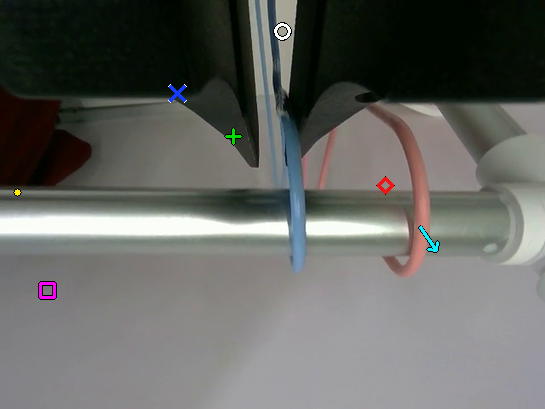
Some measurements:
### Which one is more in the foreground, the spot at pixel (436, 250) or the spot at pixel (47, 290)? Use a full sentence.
In this photo, of the spot at pixel (436, 250) and the spot at pixel (47, 290), the one closer to the camera is the spot at pixel (436, 250).

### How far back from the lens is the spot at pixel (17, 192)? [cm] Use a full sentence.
The estimated depth of the spot at pixel (17, 192) from the camera is 9.1 centimeters.

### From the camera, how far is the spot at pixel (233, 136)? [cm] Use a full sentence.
The spot at pixel (233, 136) sits 10.5 centimeters from the camera.

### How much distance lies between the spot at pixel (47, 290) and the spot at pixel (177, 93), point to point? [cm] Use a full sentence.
The vector from the spot at pixel (47, 290) to the spot at pixel (177, 93) has a length of 44.8 centimeters.

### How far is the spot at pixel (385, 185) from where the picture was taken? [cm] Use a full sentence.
In this image, the depth of the spot at pixel (385, 185) is roughly 47.9 centimeters.

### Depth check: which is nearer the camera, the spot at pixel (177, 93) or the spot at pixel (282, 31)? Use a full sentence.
When the spot at pixel (177, 93) and the spot at pixel (282, 31) are compared by distance to the camera, the closer is the spot at pixel (177, 93).

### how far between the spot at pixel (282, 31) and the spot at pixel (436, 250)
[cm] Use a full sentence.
The spot at pixel (282, 31) and the spot at pixel (436, 250) are 55.6 centimeters apart.

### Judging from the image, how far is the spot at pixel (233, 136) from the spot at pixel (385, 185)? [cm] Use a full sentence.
A string stretched from the spot at pixel (233, 136) to the spot at pixel (385, 185) would measure 41.5 centimeters.

